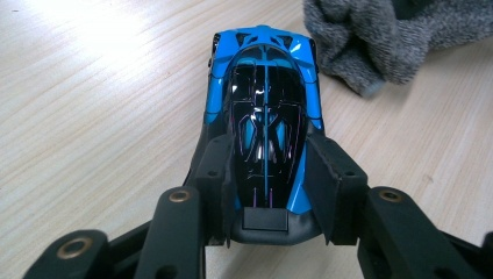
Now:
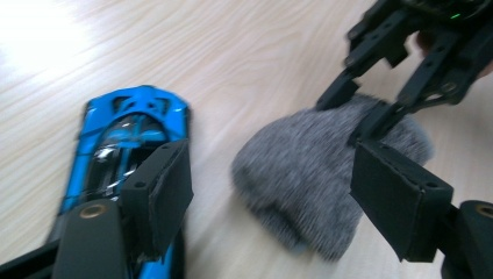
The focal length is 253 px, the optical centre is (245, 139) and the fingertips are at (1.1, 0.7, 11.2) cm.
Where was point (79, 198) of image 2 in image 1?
[222, 111]
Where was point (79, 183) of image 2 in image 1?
[219, 99]
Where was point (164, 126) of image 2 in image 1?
[289, 57]
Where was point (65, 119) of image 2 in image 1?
[188, 58]
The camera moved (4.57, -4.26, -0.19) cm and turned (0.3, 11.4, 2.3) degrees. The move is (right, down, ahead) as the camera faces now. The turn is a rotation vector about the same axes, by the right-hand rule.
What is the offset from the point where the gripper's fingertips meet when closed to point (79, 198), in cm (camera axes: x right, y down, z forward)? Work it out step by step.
Match in image 1: (222, 111)
Lens distortion: small
With the camera's turn undone = (222, 111) rotated by (-0.3, -11.4, -2.3) degrees = (168, 113)
Shift in x = 168 − 79 = 89 px
Pixels from centre = 168 − 245 = -77 px
Depth = (focal length × move right − pixels from centre × move ahead) ÷ shift = (253 × 4.57 − (-77) × (-0.19)) ÷ 89 = (1156.21 − 14.63) ÷ 89 = 1141.58 ÷ 89 = 12.8 cm
Right of the camera ≈ -8.5 cm
Down from the camera ≈ 3.1 cm
From the fingertips = (right, down, depth) − fingertips = (-8.5, 3.1, 12.8) − (1.1, 0.7, 11.2) = (-9.6, 2.4, 1.6) cm
Is that point where the fingertips would close? no
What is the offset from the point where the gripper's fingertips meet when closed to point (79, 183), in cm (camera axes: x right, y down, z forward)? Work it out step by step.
Match in image 1: (219, 99)
Lens distortion: small
With the camera's turn undone = (219, 99) rotated by (-0.3, -11.4, -2.3) degrees = (165, 101)
Shift in x = 165 − 79 = 86 px
Pixels from centre = 165 − 245 = -80 px
Depth = (focal length × move right − pixels from centre × move ahead) ÷ shift = (253 × 4.57 − (-80) × (-0.19)) ÷ 86 = (1156.21 − 15.2) ÷ 86 = 1141.01 ÷ 86 = 13.3 cm
Right of the camera = (x − centre x) × depth ÷ focal length = (79 − 245) × 13.3 ÷ 253 = -8.7 cm
Down from the camera = (y − centre y) × depth ÷ focal length = (183 − 139) × 13.3 ÷ 253 = 2.3 cm
From the fingertips = (right, down, depth) − fingertips = (-8.7, 2.3, 13.3) − (1.1, 0.7, 11.2) = (-9.8, 1.6, 2.1) cm
Is that point where the fingertips would close? no
